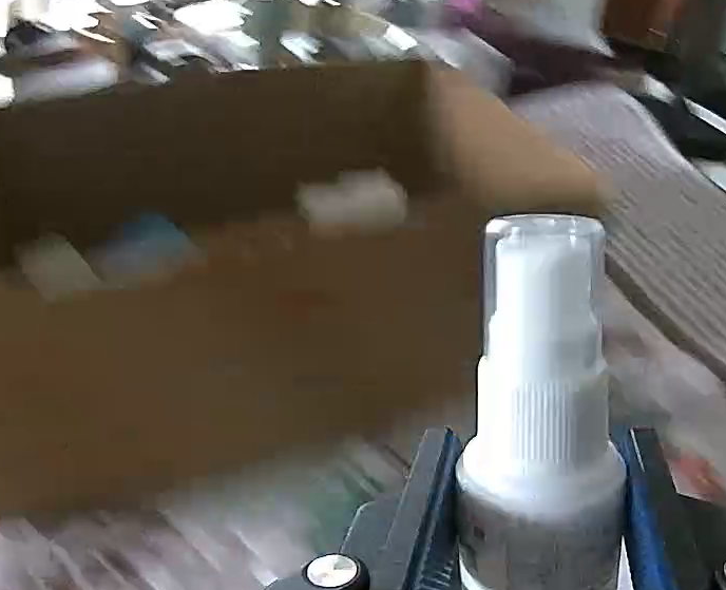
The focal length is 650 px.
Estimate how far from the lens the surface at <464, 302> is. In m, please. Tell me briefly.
From the lens, the surface at <464, 302> is about 0.288 metres away.
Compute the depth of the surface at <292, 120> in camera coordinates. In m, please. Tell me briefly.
Along the camera's viewing axis, the surface at <292, 120> is 0.435 metres out.
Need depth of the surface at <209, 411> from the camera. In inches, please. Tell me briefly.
The range from the camera to the surface at <209, 411> is 10.6 inches.
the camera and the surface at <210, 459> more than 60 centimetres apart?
no
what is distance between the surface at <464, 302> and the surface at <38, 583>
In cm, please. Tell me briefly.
The real-world distance between the surface at <464, 302> and the surface at <38, 583> is approximately 23.6 centimetres.
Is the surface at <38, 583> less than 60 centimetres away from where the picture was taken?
yes
